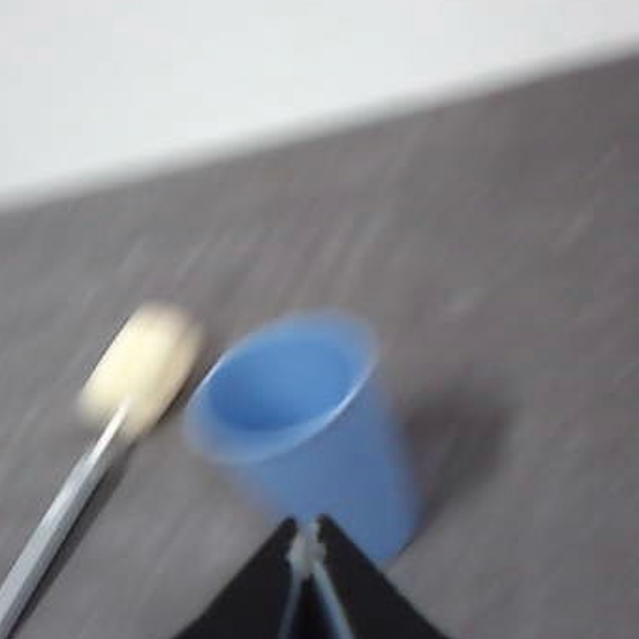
- What lateral and vertical jog brings the TCP onto the line toward the brush handle @ (36,557), in centimeters? Answer in a sentence.
- For the TCP to aim directly at the brush handle @ (36,557), the required in-plane correction is 15.5 cm left and 20.2 cm down.
- Would the gripper still be short of the brush handle @ (36,557) after advancing 49 cm in the direction it points?
- no
- Please report the distance between the fingertips and the cup @ (290,414). Answer in centimeters. Answer in a sentence.
- The gap between the jaw tips and the cup @ (290,414) is about 27.5 cm.
